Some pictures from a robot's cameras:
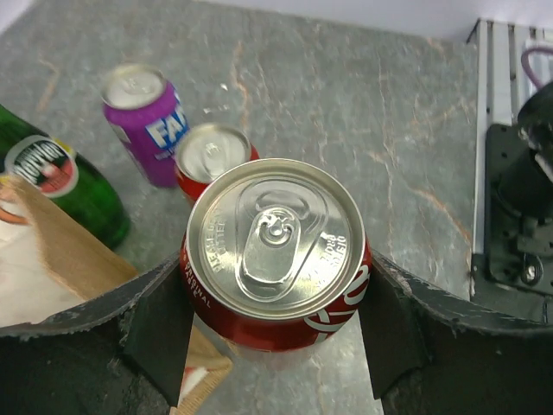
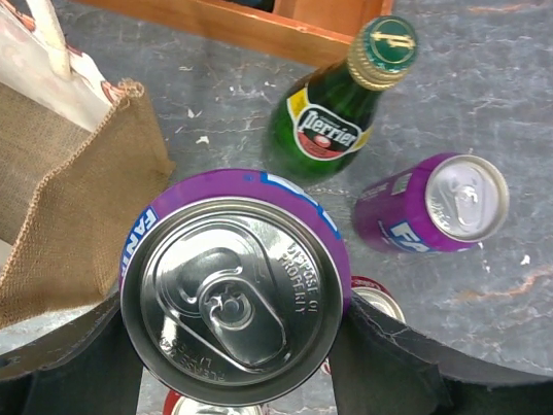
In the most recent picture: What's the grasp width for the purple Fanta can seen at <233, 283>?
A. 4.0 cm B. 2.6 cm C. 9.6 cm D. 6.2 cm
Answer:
D
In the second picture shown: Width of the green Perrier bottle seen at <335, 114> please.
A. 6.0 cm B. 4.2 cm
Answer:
B
